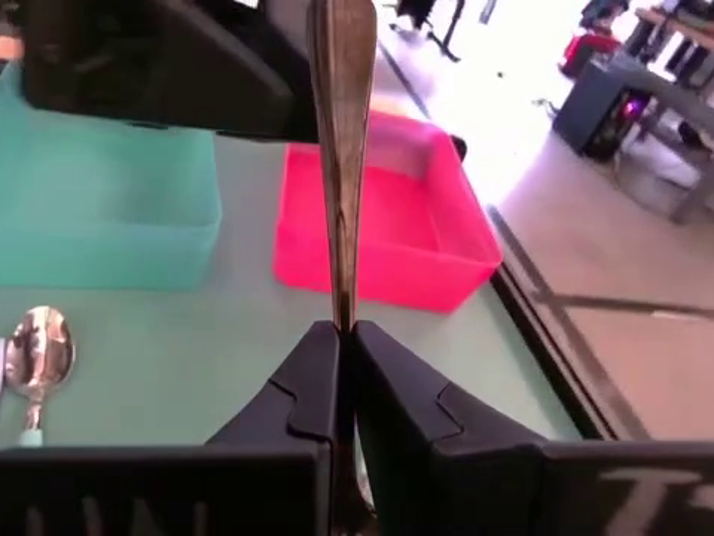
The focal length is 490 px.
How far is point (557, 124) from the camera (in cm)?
332.8
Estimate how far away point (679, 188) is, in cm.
299.8
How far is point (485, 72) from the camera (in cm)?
411.7
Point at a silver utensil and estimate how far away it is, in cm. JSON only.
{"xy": [40, 352], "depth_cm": 29.5}
